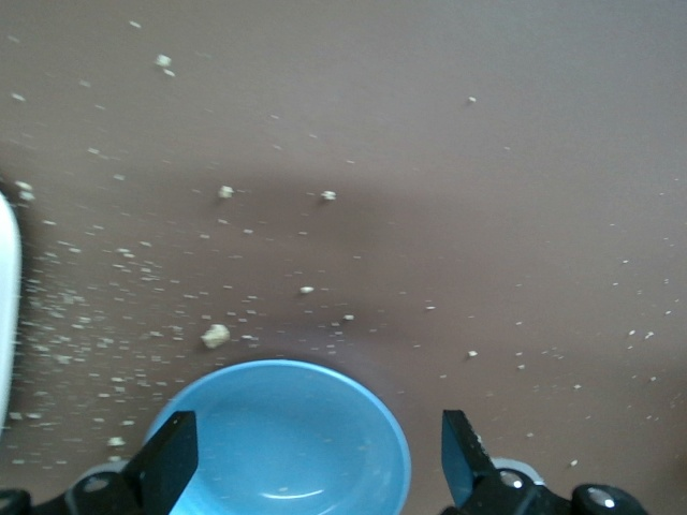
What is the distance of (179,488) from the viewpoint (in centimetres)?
13.5

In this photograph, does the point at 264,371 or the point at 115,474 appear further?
the point at 264,371

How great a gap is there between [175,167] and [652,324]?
374 millimetres

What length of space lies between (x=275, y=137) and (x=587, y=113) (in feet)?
0.692

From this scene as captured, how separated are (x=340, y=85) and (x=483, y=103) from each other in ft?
0.312

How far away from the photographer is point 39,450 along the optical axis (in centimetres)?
32.1

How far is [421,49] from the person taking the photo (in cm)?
26.3

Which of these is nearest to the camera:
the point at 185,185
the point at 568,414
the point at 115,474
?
the point at 115,474

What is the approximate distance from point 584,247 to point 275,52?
0.255 m

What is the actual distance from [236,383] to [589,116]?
30.8 centimetres

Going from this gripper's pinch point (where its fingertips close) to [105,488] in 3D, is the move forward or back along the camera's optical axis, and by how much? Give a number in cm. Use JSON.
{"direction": "back", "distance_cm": 6.3}

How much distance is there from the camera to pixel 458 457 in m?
0.124

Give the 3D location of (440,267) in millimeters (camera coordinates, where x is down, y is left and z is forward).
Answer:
(4, -68, 302)

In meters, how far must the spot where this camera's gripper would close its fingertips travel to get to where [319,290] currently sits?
0.143

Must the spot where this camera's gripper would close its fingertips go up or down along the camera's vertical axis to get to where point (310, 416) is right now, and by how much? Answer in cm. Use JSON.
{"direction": "down", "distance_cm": 5.7}

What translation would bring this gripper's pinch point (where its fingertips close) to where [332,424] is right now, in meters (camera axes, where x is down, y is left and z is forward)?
(0.064, 0.001, 0.158)

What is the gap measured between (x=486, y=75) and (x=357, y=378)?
233 mm

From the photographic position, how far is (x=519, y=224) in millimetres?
297

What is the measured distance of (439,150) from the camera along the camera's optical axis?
0.280 meters

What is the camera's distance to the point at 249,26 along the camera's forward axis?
0.834 ft

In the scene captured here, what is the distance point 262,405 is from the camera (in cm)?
31.5

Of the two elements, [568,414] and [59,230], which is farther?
[568,414]

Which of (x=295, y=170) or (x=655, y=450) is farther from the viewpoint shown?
(x=655, y=450)

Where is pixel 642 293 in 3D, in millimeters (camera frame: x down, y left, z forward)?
(24, -227, 317)

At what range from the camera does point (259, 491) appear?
338 millimetres

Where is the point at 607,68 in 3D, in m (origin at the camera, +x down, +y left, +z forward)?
(-0.128, -0.172, 0.272)

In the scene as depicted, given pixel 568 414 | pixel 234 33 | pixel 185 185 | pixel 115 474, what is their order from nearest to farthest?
pixel 115 474 < pixel 234 33 < pixel 185 185 < pixel 568 414
